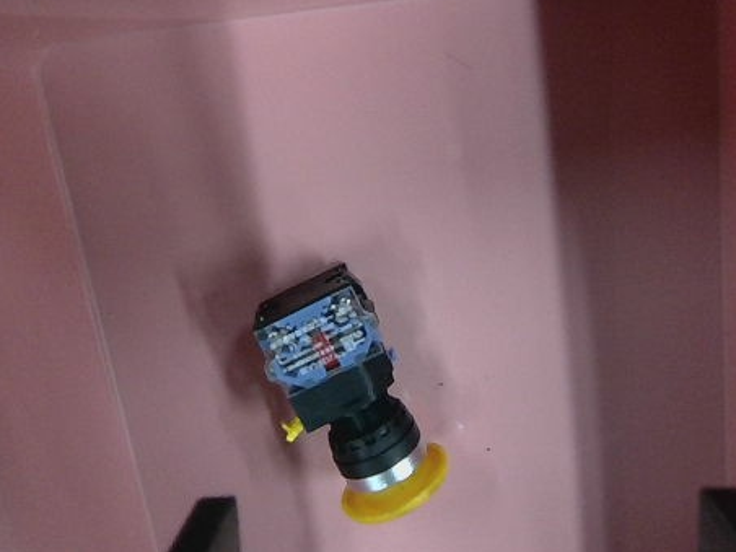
Quick one: depth of the point at (534,175)? Tell me briefly. Close to 10 in.
If I'm looking through this camera, how far away is the point at (310,308)? Answer in a sentence. The camera is 9 in from the point at (310,308).
Would you say the point at (486,417) sits under 18 in away from the camera? (yes/no) yes
I want to know how far the point at (477,419) is from the point at (557,114). Tell me briefly. Looks like 4 in.
Please tell me the depth of the point at (477,419) as seen from the camera. Tell me briefly. 11 in or so.
Under 4.6 in from the camera, the point at (300,142)? (yes/no) no
Quick one: depth of the point at (5,336)? Tell me briefly. 7 in or so.
How far is the point at (486,417) to the point at (300,142)? Tell me briefly. approx 5 in
